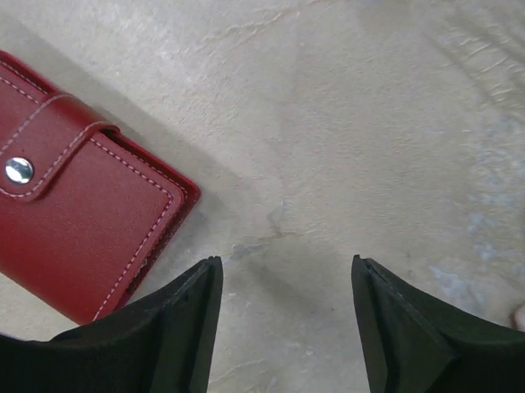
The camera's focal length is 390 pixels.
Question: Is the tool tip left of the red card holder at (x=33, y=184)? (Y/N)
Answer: N

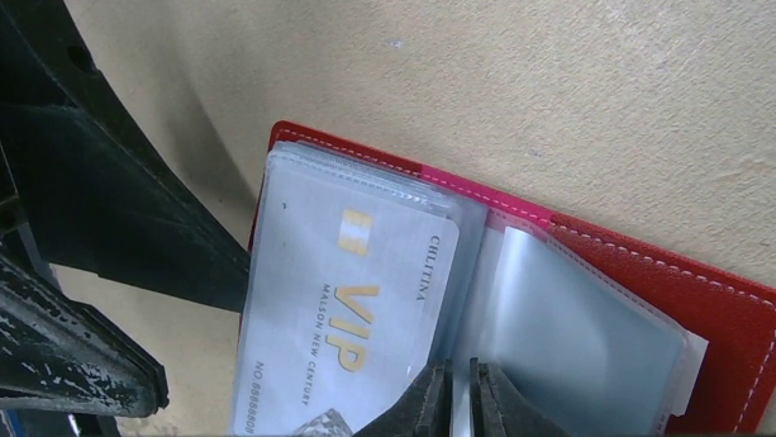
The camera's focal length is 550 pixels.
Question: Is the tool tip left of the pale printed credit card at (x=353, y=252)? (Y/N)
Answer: N

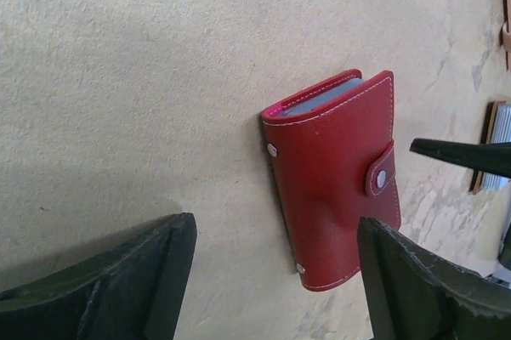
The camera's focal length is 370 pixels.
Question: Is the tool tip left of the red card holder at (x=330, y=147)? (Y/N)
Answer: Y

